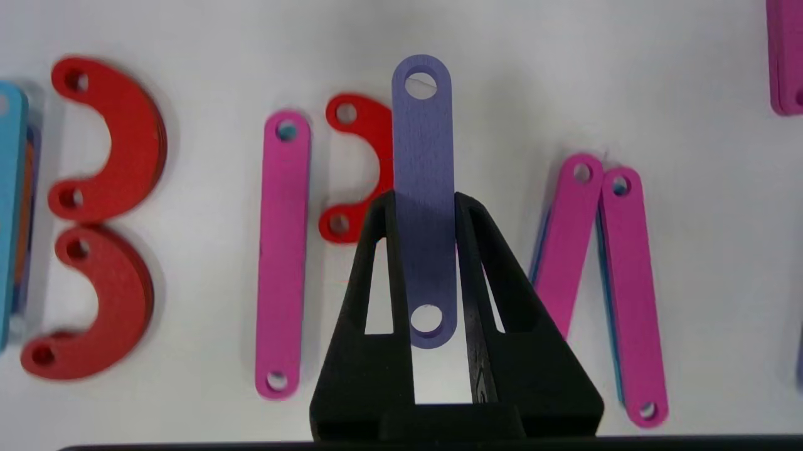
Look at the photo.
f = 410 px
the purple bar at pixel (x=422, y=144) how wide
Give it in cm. roughly 1.7 cm
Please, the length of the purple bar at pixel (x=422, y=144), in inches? roughly 3.4 in
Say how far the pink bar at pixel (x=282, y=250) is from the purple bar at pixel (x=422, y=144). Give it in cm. roughly 9.1 cm
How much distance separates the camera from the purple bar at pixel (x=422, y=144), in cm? roughly 11.9 cm
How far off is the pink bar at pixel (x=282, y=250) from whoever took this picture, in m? roughly 0.180 m
